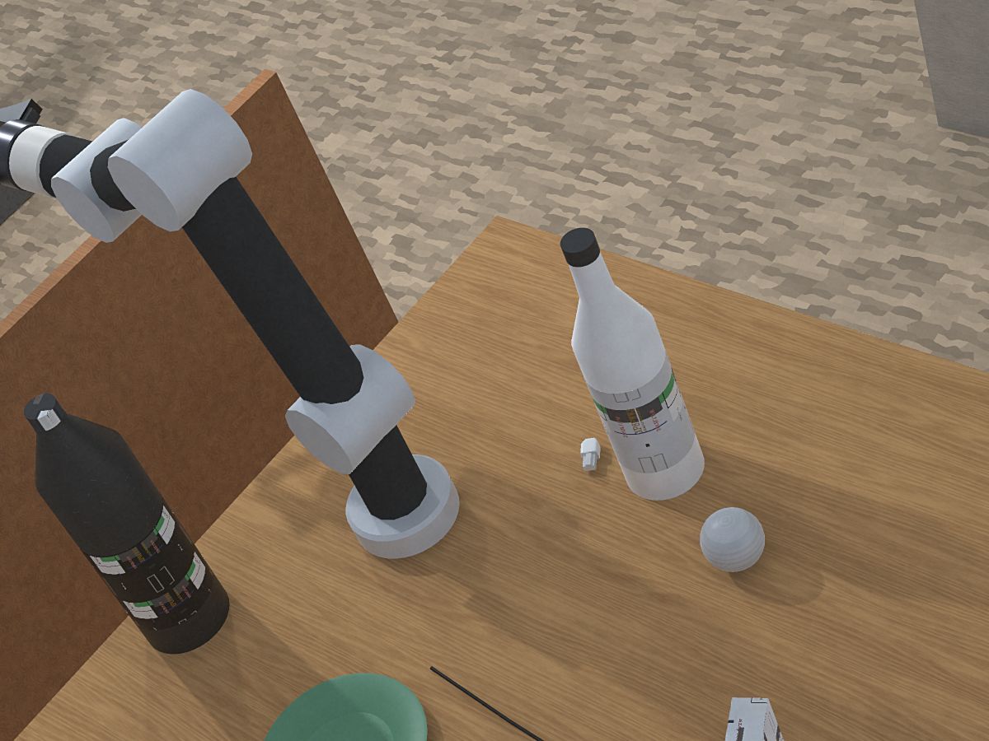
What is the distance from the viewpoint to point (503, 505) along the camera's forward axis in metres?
1.858

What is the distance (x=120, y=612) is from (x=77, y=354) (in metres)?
0.351

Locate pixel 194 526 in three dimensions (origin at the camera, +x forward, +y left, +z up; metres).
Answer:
(2.384, 0.367, -0.191)

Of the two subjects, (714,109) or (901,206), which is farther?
(714,109)

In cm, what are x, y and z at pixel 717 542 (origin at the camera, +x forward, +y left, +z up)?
(168.4, -19.3, -14.9)

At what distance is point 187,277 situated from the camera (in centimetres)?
225.7

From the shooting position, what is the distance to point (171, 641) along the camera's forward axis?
6.047 ft

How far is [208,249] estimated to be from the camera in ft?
5.377

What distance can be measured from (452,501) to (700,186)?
137.9cm

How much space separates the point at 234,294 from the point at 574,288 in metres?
0.477

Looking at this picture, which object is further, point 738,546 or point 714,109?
point 714,109

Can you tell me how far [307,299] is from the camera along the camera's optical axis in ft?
5.553

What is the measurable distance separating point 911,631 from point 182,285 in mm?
1002

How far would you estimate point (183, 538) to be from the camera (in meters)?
1.805

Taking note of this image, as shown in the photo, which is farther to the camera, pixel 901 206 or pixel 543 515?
pixel 901 206

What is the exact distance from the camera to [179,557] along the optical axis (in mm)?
1795

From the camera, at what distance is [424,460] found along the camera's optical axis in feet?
6.174
